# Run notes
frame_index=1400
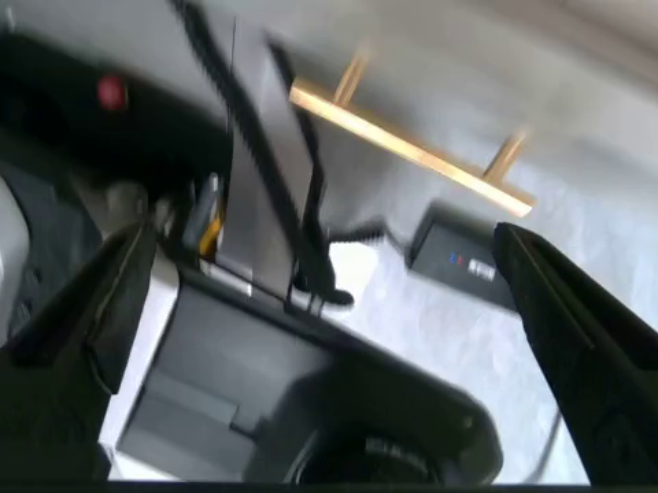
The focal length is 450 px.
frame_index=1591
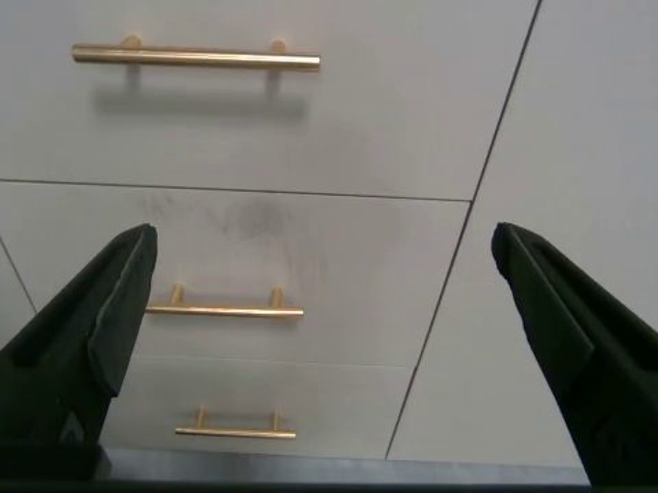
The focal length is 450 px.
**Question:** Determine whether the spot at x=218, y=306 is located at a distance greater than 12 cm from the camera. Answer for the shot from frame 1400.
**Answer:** Yep.

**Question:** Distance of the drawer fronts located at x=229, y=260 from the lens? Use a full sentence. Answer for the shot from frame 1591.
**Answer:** The z-distance from the camera to the drawer fronts located at x=229, y=260 is 39.9 cm.

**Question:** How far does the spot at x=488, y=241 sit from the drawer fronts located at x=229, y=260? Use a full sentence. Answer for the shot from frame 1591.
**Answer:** The real-world distance between the drawer fronts located at x=229, y=260 and the spot at x=488, y=241 is approximately 23.1 cm.

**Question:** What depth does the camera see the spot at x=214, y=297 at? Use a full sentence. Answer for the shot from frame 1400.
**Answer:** The depth at the spot at x=214, y=297 is 27.0 cm.

